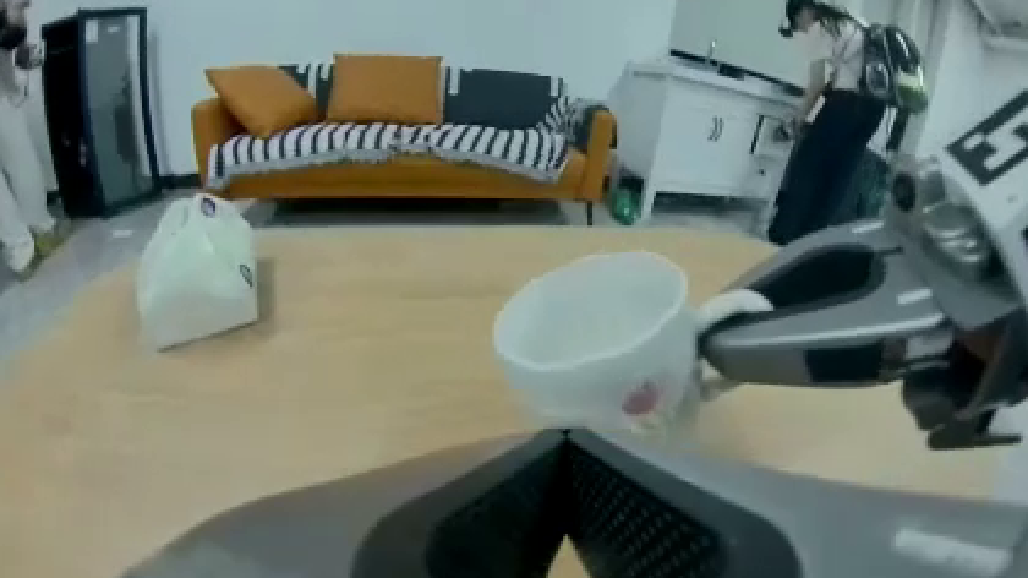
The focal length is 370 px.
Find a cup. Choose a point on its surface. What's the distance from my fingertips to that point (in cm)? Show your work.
Where the fingertips would meet: at (583, 416), depth: about 11.0 cm
Cup: at (627, 356), depth: about 14.4 cm
Forward = object depth - fingertip depth = 14.4 - 11.0 = 3.4 cm
Right of the fingertips: about 2.0 cm
Down from the fingertips: about -0.9 cm
Total distance = sqrt(forward^2 + right^2 + down^2) = sqrt(3.4^2 + 2.0^2 + (-0.9)^2) = 4.0 cm
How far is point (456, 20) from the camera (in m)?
1.679
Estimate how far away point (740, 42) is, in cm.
220.4
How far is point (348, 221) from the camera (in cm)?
147.5
